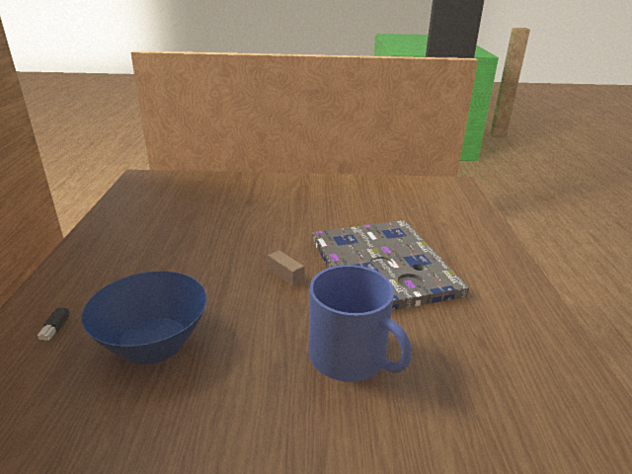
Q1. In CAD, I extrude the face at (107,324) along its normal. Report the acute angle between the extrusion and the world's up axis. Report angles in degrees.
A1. 60°

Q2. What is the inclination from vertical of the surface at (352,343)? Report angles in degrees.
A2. 0°

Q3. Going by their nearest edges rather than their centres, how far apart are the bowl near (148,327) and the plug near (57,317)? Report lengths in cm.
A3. 5.9 cm

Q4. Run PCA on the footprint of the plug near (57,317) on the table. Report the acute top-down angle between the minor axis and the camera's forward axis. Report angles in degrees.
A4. 88°

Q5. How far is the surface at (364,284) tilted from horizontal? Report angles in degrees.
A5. 90°

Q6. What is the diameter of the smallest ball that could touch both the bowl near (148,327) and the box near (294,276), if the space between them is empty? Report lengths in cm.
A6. 12.3 cm

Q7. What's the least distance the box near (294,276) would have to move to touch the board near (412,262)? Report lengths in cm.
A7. 4.0 cm

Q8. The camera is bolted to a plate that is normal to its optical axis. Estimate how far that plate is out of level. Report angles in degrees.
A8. 60°

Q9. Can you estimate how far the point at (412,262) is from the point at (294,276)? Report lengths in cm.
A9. 16.3 cm

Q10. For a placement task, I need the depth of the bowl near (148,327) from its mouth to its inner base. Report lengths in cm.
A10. 4.8 cm

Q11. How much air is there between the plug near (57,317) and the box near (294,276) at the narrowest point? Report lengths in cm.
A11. 24.7 cm

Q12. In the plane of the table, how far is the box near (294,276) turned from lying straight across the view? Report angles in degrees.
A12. 47°

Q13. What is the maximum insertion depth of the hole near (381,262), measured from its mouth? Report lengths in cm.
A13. 0.3 cm

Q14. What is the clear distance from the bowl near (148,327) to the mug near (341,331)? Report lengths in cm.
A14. 11.0 cm

